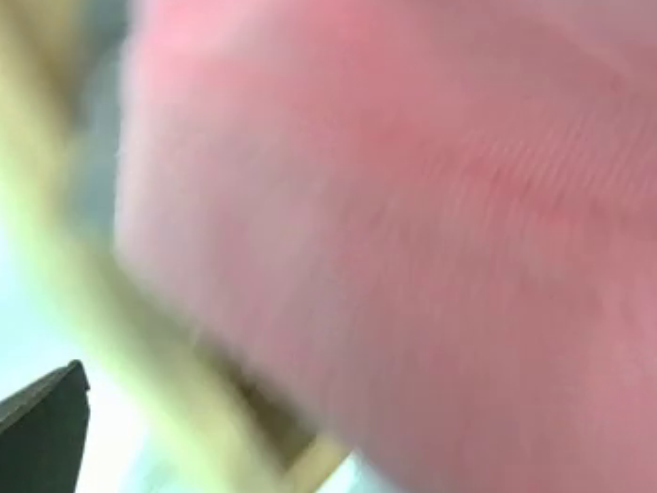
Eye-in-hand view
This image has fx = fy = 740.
Does the surface at x=70, y=339 sit beyond the 5.1 in mark from the camera? Yes or no?
Answer: Yes
The surface at x=23, y=435 or the surface at x=213, y=471: which one is farther away from the camera?
Answer: surface at x=213, y=471
What distance separates the surface at x=8, y=283 from the camera, in inches? Leave out the unit.
Answer: 8.4
Identify the one closer to the camera: the surface at x=46, y=407 or the surface at x=247, y=456.
Answer: surface at x=46, y=407
How far is it from the surface at x=8, y=283 over to the surface at x=23, y=435, in inches? Leave out the unit.
Answer: 4.4
